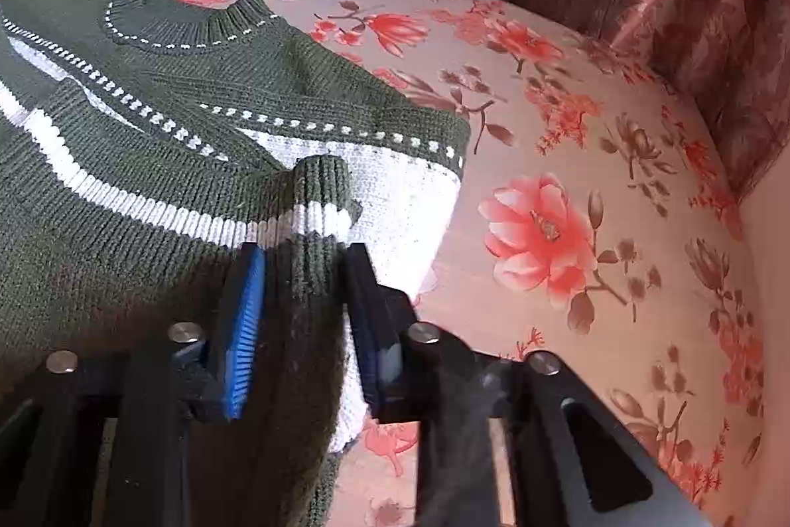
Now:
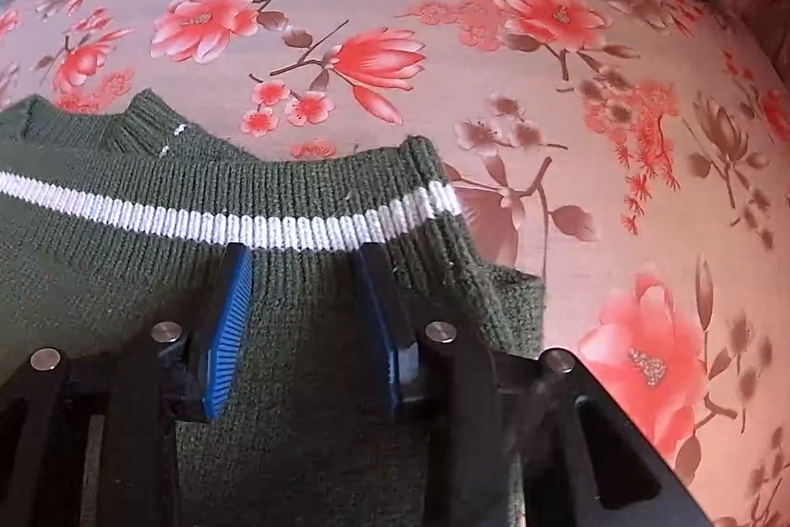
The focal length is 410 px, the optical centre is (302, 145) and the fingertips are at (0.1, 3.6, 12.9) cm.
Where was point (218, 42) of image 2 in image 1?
out of view
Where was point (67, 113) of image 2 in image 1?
out of view
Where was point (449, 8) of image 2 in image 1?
[453, 17]
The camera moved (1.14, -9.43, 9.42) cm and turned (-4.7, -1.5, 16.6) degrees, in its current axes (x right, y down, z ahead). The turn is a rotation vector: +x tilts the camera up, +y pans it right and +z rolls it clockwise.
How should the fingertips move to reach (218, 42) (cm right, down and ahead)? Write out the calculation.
Same point in image 1: out of view, so can't triangulate
Depth ≈ 24.2 cm
Right of the camera ≈ -5.2 cm
Down from the camera ≈ -6.4 cm
Offset = (right, down, depth) - fingertips = (-5.2, -6.4, 24.2) - (0.1, 3.6, 12.9) = (-5.3, -10.0, 11.3) cm
Between the fingers? no
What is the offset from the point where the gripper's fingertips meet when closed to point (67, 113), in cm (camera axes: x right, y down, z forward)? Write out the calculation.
Same point in image 1: out of view, so can't triangulate
Depth ≈ 21.2 cm
Right of the camera ≈ -13.8 cm
Down from the camera ≈ -1.9 cm
Offset = (right, down, depth) - fingertips = (-13.8, -1.9, 21.2) - (0.1, 3.6, 12.9) = (-13.9, -5.5, 8.3) cm
Between the fingers? no
